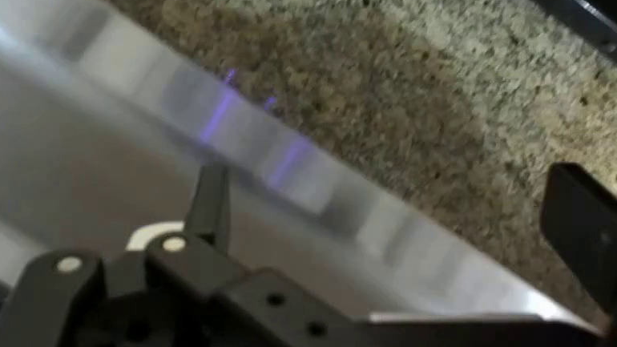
Of the spot at pixel (608, 246) and the spot at pixel (283, 47), the one with the larger depth is the spot at pixel (283, 47).
Depth-wise, of the spot at pixel (558, 98) and the spot at pixel (571, 236), the nearer is the spot at pixel (571, 236).
Of the pair the spot at pixel (404, 110) and the spot at pixel (192, 253), the one farther out is the spot at pixel (404, 110).
